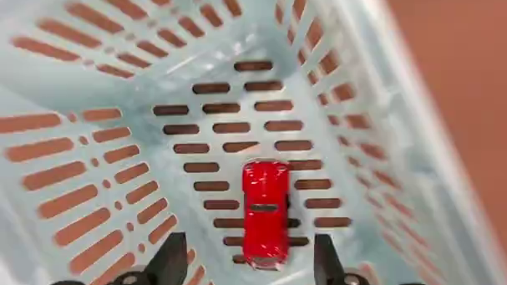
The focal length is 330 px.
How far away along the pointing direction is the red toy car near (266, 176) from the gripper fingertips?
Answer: 151mm
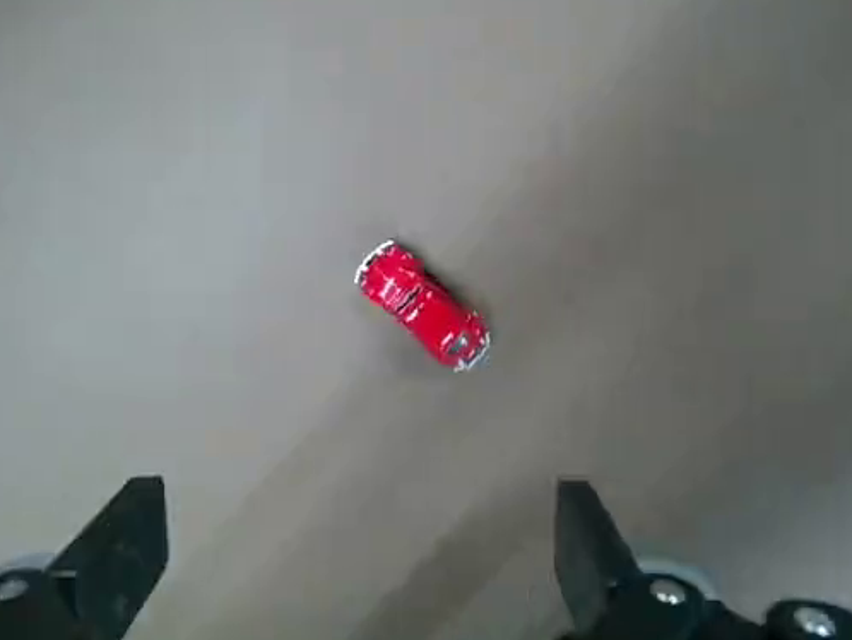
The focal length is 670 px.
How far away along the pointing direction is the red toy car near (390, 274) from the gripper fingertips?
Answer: 346mm
